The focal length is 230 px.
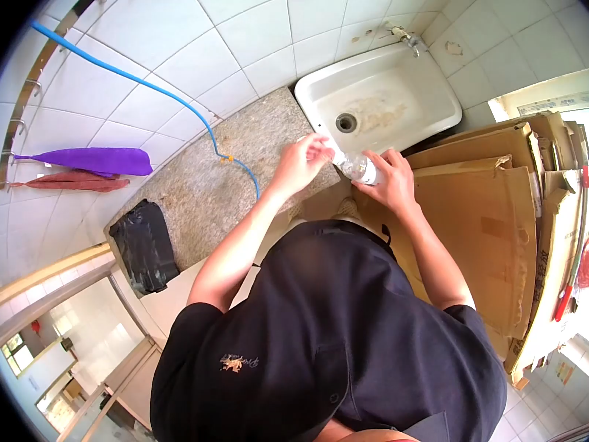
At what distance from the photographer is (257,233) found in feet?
1.376

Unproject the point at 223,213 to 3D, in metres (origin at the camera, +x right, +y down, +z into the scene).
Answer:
(-0.256, -0.029, 0.790)

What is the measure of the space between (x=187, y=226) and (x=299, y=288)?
65.7 cm

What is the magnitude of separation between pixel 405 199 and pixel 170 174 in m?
0.808

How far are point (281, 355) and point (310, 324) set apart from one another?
53mm

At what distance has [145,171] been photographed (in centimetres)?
55.5

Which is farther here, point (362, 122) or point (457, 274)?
point (362, 122)

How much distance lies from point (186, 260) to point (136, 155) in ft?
1.561

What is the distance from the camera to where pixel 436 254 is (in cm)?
38.7

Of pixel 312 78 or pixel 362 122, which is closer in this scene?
pixel 312 78

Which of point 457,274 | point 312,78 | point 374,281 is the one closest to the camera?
point 374,281

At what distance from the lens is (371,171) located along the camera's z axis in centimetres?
43.9

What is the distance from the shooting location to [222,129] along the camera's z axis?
0.733m

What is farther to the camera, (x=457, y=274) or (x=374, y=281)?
(x=457, y=274)

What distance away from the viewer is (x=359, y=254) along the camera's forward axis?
1.217 feet

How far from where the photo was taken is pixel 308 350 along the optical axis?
0.667 ft

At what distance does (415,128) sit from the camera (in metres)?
0.845

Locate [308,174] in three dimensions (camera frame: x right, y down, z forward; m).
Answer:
(0.024, -0.084, 0.403)

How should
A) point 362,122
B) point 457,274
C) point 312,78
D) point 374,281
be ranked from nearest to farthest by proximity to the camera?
point 374,281
point 457,274
point 312,78
point 362,122

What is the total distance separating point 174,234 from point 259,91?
626mm

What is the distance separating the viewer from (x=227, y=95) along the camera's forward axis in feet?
1.939

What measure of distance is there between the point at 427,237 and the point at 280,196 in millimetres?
311

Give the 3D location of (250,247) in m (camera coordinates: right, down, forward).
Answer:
(-0.082, 0.048, 0.411)
